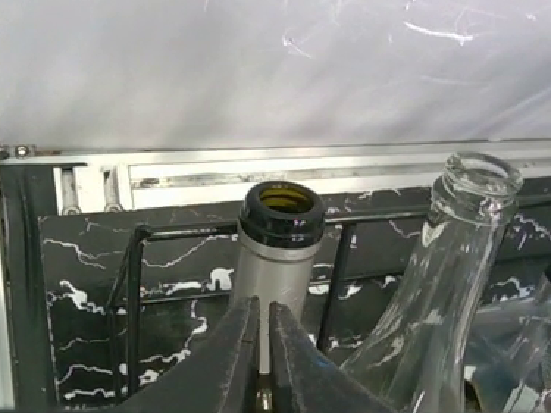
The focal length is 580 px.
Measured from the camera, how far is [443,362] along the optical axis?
249 mm

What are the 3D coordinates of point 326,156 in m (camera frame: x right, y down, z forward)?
(0.045, -0.043, 0.507)

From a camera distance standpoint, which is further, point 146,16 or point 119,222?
point 119,222

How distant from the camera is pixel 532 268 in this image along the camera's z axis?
1.699ft

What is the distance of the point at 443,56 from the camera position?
0.394 meters

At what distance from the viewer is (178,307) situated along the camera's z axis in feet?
1.320

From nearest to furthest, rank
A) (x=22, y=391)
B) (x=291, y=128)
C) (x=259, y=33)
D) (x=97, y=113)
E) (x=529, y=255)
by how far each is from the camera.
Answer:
(x=259, y=33) → (x=22, y=391) → (x=97, y=113) → (x=291, y=128) → (x=529, y=255)

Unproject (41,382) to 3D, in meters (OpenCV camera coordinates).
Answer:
(-0.152, 0.114, 0.363)

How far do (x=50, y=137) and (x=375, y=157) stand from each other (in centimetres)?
27.4

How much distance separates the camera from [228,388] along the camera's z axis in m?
0.086

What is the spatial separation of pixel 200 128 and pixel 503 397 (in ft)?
0.928

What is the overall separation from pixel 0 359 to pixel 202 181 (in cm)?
19.3

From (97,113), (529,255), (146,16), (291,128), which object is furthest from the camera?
(529,255)

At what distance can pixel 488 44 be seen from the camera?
0.389m

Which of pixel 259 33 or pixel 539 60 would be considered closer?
pixel 259 33

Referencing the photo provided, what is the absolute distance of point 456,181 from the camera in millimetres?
217

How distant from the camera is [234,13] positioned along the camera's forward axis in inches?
12.22

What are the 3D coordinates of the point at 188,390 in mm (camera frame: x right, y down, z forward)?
(-13, 28, 86)

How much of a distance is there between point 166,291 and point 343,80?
192mm

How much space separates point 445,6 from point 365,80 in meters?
0.085

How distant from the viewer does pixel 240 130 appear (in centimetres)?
46.0

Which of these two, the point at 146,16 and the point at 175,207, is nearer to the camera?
the point at 146,16

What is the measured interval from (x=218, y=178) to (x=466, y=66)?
0.665ft
